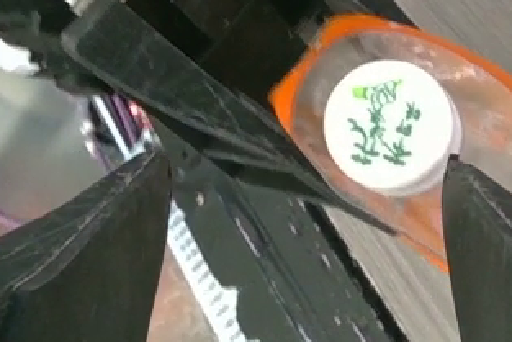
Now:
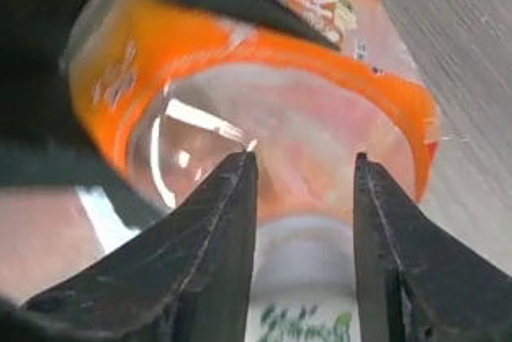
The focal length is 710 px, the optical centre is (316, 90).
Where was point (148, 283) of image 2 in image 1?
on the gripper
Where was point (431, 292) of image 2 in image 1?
on the gripper
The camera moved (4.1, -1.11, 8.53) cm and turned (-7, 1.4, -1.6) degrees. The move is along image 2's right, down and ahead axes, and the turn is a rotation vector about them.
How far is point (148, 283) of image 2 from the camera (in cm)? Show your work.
Same point in image 1: it moves with the camera, so can't triangulate
Estimated depth ≈ 7.9 cm
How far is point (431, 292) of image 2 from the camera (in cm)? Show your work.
Same point in image 1: it moves with the camera, so can't triangulate
Estimated depth ≈ 7.6 cm
